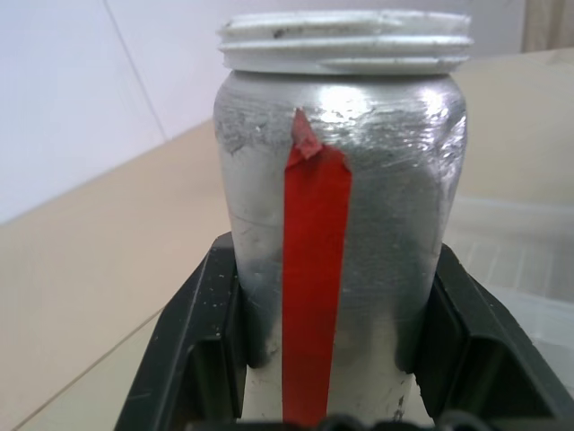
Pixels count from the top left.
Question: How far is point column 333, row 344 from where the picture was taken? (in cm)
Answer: 6.4 cm

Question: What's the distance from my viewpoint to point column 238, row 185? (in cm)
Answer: 6.0 cm

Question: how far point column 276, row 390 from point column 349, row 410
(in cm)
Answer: 1.6 cm

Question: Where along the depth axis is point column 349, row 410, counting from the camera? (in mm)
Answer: 73 mm

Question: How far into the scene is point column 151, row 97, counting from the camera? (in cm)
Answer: 62.8 cm

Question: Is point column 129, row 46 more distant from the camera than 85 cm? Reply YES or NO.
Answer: NO

